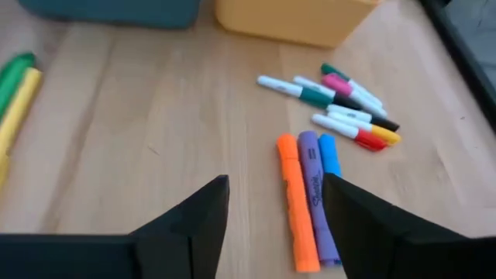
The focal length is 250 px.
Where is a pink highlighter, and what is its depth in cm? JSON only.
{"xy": [333, 81], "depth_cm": 29.6}
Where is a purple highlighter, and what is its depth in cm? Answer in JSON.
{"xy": [308, 150], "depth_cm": 23.4}
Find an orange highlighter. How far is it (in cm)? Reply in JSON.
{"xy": [307, 263], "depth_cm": 18.7}
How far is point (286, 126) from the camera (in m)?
0.265
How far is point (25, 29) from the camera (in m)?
0.253
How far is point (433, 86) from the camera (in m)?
0.361
